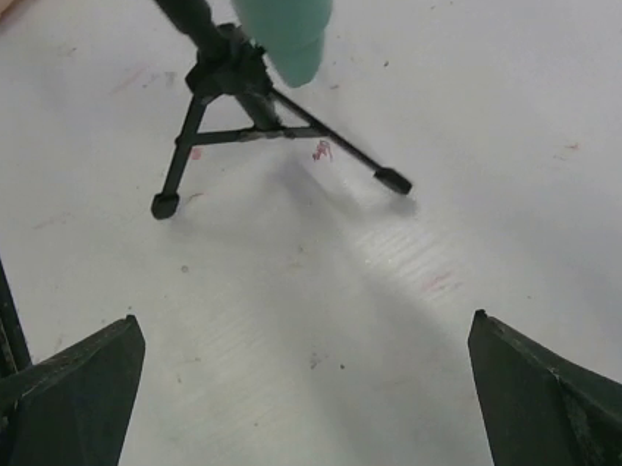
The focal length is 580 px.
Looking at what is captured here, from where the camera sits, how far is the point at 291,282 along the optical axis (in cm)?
35.0

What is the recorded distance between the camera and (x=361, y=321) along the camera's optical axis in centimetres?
33.0

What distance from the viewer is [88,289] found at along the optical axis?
38.5 cm

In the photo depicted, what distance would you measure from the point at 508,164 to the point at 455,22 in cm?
11.6

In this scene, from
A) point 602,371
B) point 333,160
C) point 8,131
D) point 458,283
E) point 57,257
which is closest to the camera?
point 602,371

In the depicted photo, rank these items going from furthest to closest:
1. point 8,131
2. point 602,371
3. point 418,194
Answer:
1. point 8,131
2. point 418,194
3. point 602,371

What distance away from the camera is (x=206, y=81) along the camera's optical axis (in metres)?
0.28

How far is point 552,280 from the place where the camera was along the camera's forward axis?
1.021 feet

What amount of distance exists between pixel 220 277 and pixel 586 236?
217mm

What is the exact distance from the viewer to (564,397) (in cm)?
9.0

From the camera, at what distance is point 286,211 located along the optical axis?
37.0cm

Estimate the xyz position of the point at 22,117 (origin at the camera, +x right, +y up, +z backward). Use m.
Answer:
(-0.228, 0.091, -0.464)

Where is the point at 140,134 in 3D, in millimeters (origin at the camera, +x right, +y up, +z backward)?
(-124, 72, -426)

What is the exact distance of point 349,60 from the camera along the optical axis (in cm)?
40.5

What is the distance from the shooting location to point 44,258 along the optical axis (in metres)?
0.40

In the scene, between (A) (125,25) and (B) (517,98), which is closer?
(B) (517,98)

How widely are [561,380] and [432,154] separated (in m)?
0.28

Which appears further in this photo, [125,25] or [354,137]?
[125,25]

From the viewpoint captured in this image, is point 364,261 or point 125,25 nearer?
point 364,261

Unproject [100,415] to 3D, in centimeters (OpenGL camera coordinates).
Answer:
(-4.5, -3.9, -12.2)

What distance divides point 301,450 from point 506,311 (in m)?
0.14

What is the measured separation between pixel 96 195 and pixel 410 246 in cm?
22.7

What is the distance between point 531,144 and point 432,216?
75 millimetres
